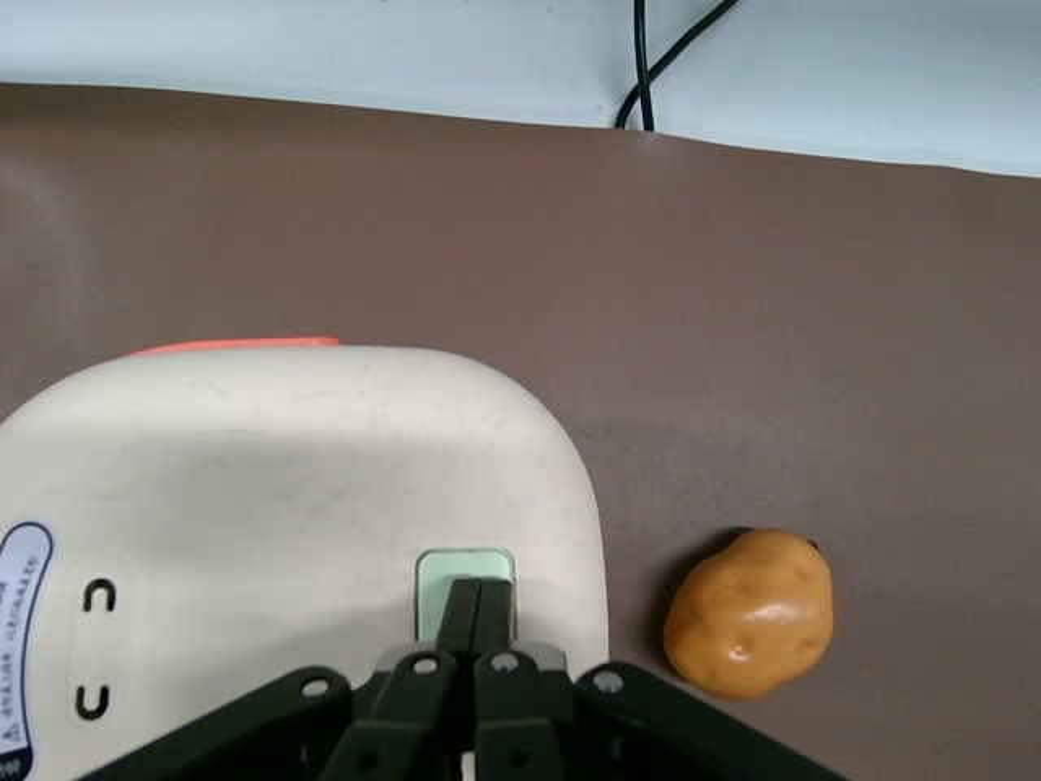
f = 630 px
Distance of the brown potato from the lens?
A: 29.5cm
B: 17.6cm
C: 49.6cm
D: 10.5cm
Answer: A
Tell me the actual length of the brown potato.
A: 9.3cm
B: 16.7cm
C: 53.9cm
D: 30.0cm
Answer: A
